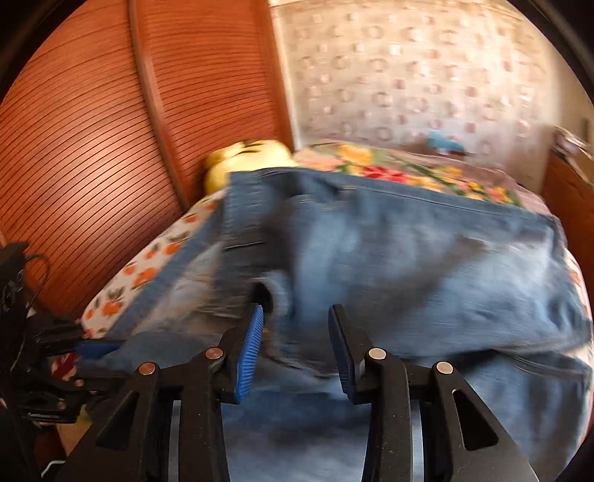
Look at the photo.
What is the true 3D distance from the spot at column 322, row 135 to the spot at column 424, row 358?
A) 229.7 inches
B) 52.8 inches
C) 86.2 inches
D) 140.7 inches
C
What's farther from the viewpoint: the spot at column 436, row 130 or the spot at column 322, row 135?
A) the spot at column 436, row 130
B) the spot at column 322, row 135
B
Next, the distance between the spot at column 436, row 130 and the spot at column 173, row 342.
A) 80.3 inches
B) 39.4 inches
A
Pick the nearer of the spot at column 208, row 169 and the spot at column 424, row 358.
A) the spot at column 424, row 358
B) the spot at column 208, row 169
A
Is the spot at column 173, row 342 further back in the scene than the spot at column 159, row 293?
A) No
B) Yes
A
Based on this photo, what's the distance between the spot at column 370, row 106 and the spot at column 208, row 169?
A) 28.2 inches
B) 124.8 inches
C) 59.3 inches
C
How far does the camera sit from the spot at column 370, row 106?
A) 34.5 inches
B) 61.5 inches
B
